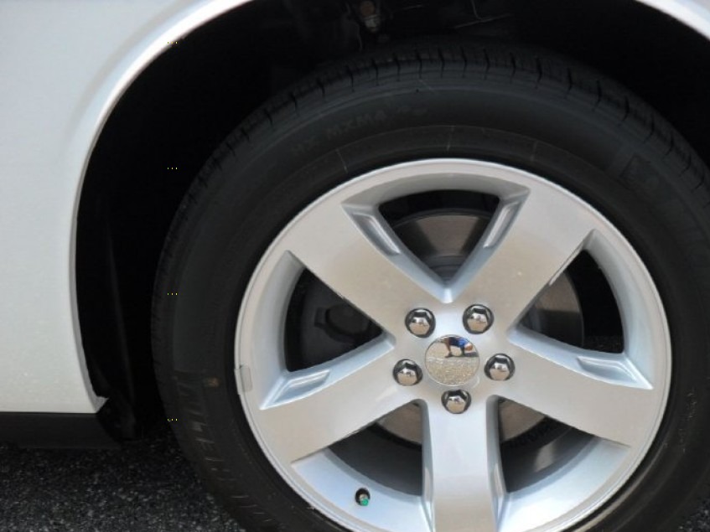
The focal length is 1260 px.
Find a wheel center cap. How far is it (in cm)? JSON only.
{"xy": [453, 360], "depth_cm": 149.1}
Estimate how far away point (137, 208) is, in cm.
156.5
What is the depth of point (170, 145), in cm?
156.6
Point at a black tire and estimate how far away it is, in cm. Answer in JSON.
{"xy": [496, 131], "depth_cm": 137.9}
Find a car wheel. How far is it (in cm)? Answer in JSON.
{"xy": [458, 324], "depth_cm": 148.4}
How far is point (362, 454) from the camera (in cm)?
161.6
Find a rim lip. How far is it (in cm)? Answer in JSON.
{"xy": [388, 343], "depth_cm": 150.7}
